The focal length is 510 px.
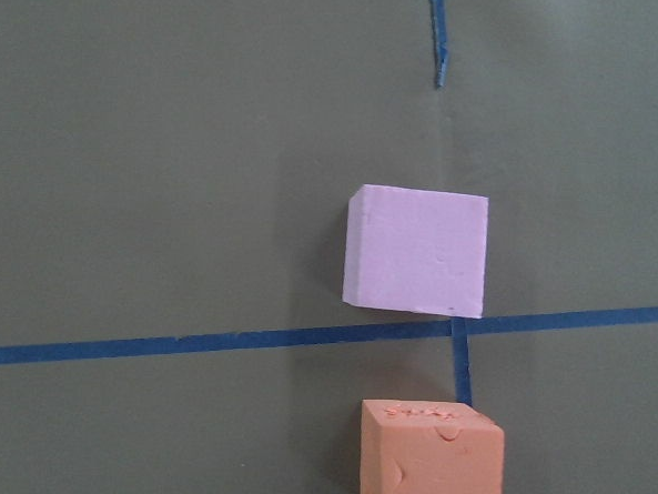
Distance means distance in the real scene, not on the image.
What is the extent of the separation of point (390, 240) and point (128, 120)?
0.550 ft

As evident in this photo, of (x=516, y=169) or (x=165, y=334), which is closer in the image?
(x=165, y=334)

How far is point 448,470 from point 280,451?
10.7 centimetres

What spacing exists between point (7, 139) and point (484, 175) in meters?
0.278

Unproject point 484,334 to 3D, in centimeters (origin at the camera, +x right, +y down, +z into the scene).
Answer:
(9.4, 5.3, 31.1)

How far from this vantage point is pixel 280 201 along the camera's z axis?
0.998 feet

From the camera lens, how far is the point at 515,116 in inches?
12.62

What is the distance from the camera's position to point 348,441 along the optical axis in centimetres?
30.0

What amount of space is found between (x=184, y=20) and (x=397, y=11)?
5.01 inches

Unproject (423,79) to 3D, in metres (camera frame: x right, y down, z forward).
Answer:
(0.058, -0.102, 0.316)

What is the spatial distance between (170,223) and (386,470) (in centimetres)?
17.7

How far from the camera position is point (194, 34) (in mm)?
303

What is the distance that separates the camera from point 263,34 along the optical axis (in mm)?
307

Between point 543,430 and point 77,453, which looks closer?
point 77,453

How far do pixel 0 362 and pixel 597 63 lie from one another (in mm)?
398

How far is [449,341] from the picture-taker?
30.9 centimetres

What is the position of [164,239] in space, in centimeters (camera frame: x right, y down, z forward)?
(-9.4, -0.4, 29.7)

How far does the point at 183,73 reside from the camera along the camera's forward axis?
302 millimetres

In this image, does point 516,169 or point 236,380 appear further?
point 516,169

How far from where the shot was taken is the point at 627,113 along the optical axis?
327 millimetres

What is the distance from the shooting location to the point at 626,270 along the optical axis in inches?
12.68
